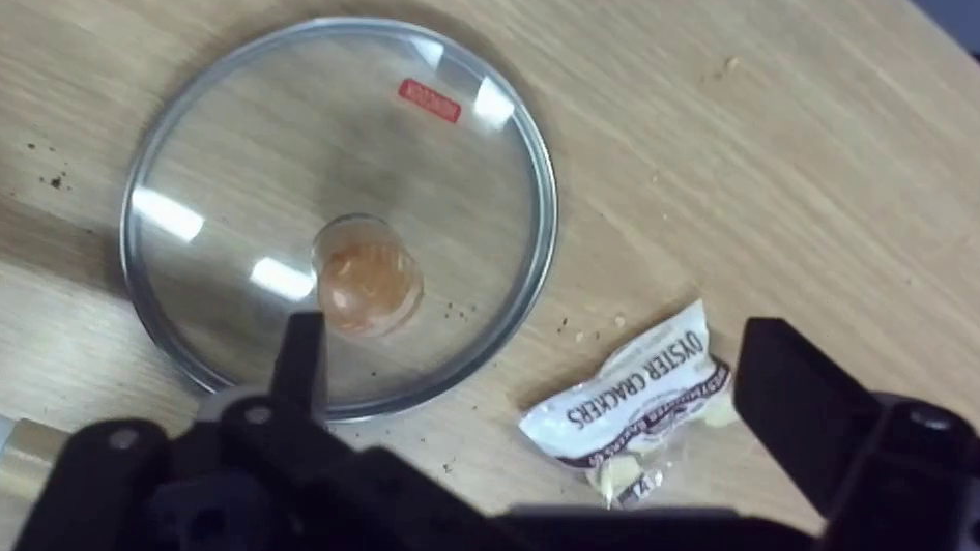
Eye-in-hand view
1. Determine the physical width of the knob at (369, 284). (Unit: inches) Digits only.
1.4
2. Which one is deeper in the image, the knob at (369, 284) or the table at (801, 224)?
table
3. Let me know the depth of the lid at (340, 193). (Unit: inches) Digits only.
11.8
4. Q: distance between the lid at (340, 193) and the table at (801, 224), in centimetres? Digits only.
21.7
